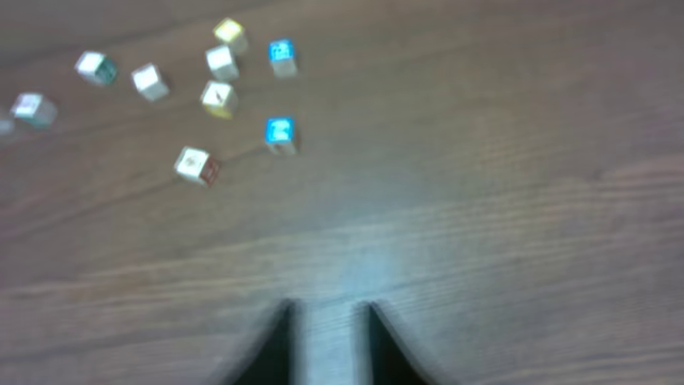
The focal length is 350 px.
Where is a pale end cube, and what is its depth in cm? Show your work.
Position in the image: (221, 63)
Opposite edges: (215, 48), (229, 80)
Apparent size = sqrt((229 - 215)^2 + (80 - 48)^2) = 35 px
Physical size ≈ 4.4 cm
Distance = focal length * physical size / apparent size = 350 * 4.4 / 35 = 44.0 cm
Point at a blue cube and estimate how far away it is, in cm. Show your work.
Position in the image: (281, 48)
Opposite edges: (279, 39), (285, 76)
Apparent size = sqrt((285 - 279)^2 + (76 - 39)^2) = 37 px
Physical size ≈ 4.6 cm
Distance = focal length * physical size / apparent size = 350 * 4.6 / 37 = 43.5 cm
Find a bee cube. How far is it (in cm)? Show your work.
Position in the image: (198, 166)
Opposite edges: (190, 181), (204, 152)
Apparent size = sqrt((204 - 190)^2 + (181 - 152)^2) = 32 px
Physical size ≈ 3.6 cm
Distance = focal length * physical size / apparent size = 350 * 3.6 / 32 = 39.4 cm
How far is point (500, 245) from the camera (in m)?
0.339
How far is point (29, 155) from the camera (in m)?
0.472
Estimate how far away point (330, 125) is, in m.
0.422
